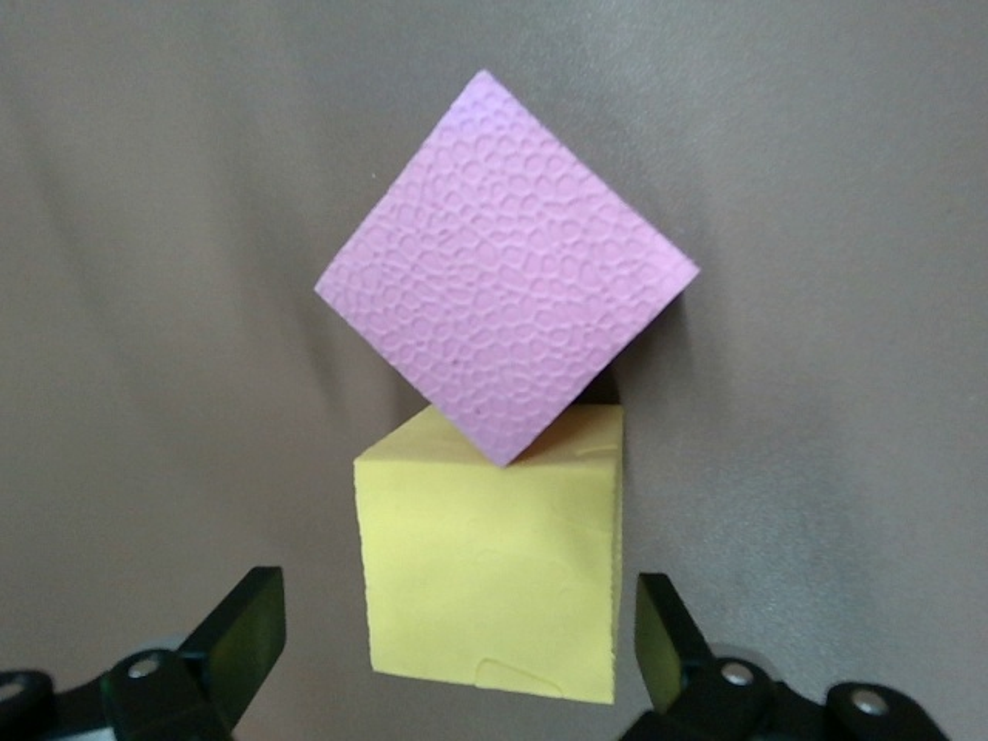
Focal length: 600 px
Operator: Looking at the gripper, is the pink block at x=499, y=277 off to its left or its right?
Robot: From what I can see, right.
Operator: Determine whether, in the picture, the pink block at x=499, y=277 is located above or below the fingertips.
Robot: The pink block at x=499, y=277 appears above the fingertips in the picture.
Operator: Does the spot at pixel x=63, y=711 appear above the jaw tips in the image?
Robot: No.
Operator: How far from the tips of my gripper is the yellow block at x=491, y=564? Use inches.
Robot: About 1.1 inches from the yellow block at x=491, y=564.
